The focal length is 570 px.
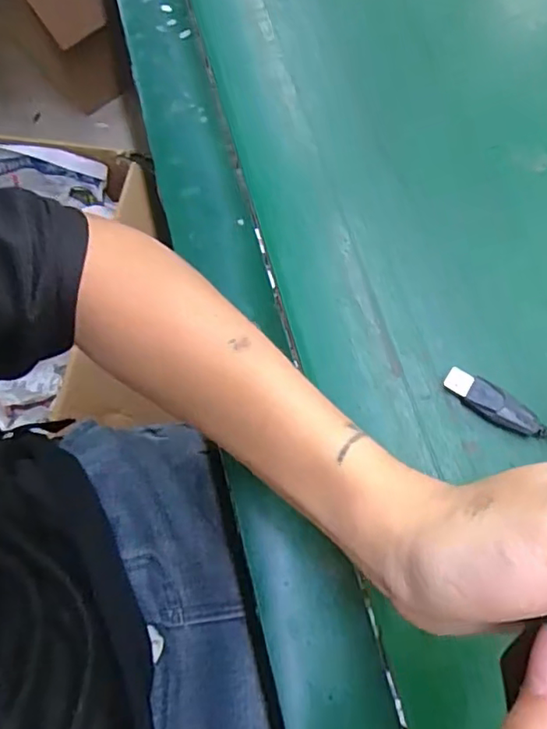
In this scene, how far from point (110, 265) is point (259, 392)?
4.14 inches

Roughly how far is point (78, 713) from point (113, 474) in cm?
14.8

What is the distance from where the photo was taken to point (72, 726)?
34.8 cm

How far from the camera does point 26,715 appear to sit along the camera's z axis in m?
0.341

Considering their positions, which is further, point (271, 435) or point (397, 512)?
point (271, 435)

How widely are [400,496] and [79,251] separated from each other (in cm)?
19.6

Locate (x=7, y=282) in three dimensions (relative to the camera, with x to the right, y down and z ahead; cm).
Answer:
(-11.4, -3.8, 26.0)

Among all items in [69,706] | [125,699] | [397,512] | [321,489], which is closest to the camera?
[397,512]

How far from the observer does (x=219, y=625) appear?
16.79 inches

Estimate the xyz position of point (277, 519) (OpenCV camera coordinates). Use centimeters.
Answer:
(0.4, 7.5, 29.3)

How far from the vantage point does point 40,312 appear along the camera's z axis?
11.05 inches

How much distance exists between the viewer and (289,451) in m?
0.221

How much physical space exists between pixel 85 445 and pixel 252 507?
219 mm

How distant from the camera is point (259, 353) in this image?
0.245 m

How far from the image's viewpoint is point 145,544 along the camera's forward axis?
1.428 feet

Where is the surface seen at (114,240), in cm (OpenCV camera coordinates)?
(-7.8, -6.4, 29.2)

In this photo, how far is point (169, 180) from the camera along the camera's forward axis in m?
0.358

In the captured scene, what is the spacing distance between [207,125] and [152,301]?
170 mm

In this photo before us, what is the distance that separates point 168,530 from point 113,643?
77mm

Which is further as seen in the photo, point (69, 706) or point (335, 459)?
point (69, 706)

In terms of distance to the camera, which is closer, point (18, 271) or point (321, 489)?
point (321, 489)

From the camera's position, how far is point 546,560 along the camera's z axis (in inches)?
5.79

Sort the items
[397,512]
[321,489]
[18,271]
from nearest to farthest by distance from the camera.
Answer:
[397,512], [321,489], [18,271]
